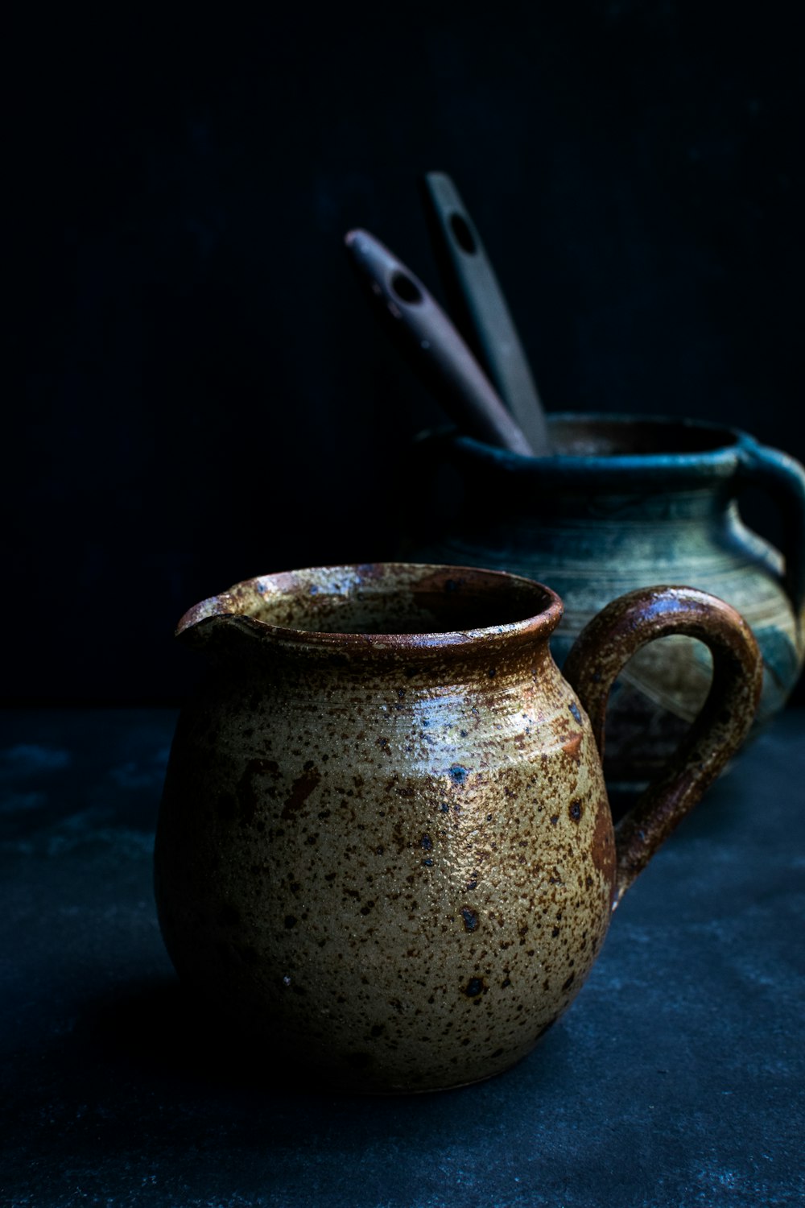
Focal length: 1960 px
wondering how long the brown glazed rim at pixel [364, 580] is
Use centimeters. Approximately 9.6cm.
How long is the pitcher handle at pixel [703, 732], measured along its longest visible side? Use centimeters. I'd put the pitcher handle at pixel [703, 732] at 8.6cm.
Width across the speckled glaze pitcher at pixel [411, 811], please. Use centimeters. Close to 15.1cm.
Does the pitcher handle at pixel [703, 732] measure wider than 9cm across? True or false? false
